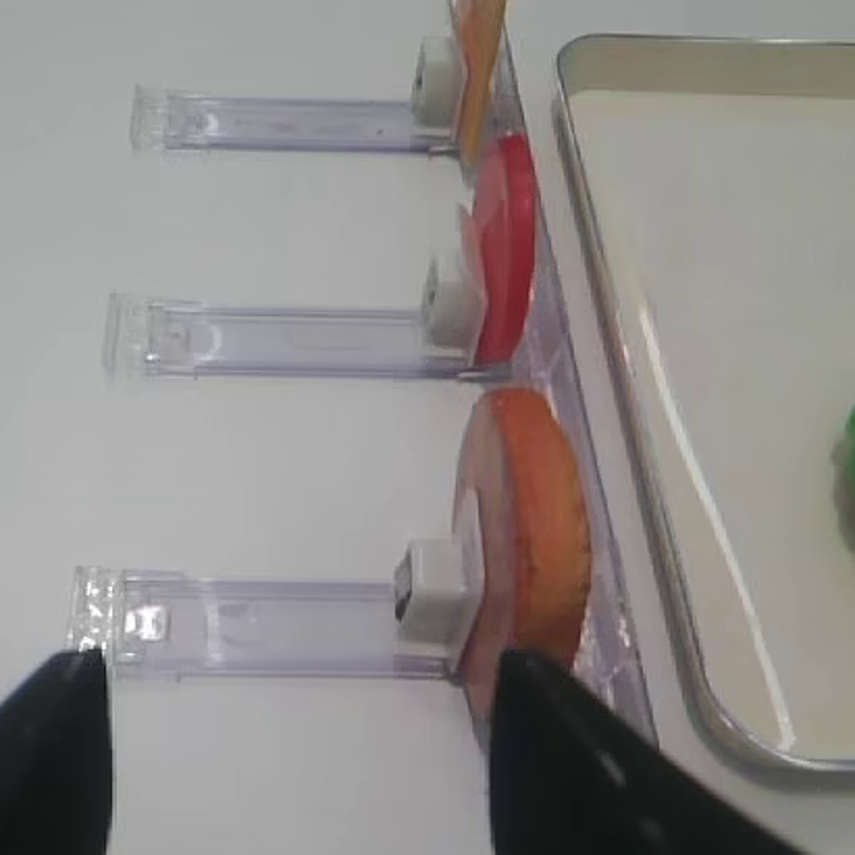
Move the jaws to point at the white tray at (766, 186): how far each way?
Correction is 22.1 centimeters to the right and 1.2 centimeters up.
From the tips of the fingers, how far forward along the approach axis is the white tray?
The white tray is 38.4 centimeters ahead.
